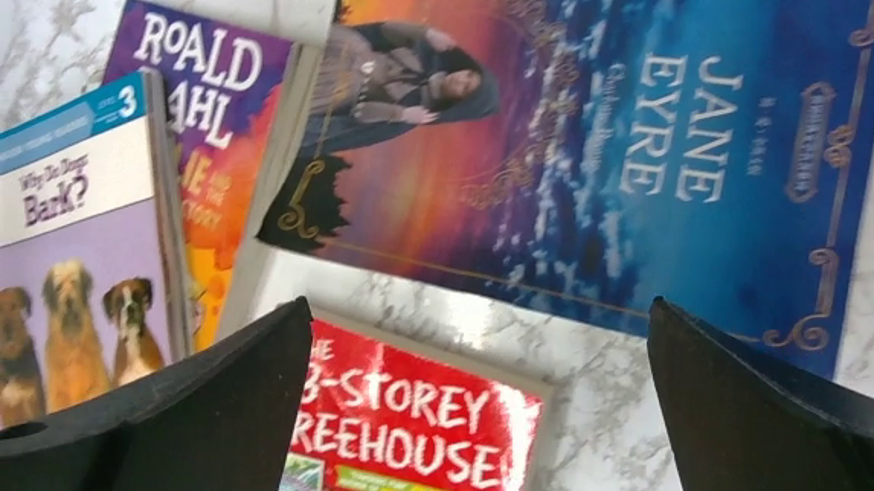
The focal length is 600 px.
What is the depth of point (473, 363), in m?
0.24
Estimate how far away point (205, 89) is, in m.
0.28
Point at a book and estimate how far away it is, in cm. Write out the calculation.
Pixel: (581, 124)
Endpoints: (326, 47), (871, 151)
Apparent span = sqrt((871 - 326)**2 + (151 - 47)**2) = 555 px
Real span ~ 20.7 cm
Depth = focal length * real span / apparent span = 600 * 20.7 / 555 = 22.4 cm
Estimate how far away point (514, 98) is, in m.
0.22
